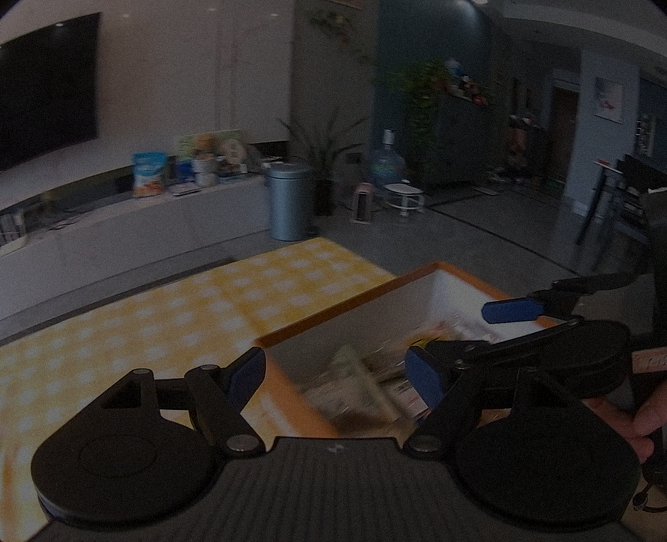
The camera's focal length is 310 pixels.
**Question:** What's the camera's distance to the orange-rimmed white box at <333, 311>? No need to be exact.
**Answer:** About 32 cm from the camera.

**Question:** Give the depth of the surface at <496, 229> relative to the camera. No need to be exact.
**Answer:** About 205 cm from the camera.

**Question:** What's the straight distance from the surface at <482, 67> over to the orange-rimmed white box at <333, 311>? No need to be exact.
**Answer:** Around 383 cm.

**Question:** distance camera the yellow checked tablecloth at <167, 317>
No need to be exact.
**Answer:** 45 cm, roughly.

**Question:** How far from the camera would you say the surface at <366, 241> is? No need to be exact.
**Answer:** About 170 cm.

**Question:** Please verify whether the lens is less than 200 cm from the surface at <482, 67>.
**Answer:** No

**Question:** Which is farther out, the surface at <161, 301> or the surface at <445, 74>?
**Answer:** The surface at <445, 74> is farther.

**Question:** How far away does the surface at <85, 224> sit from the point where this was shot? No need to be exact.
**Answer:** It's 108 cm away.

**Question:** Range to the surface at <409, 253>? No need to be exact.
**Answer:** I'd estimate 161 cm.

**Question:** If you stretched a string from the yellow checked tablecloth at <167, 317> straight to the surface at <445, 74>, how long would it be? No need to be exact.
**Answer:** Close to 280 cm.

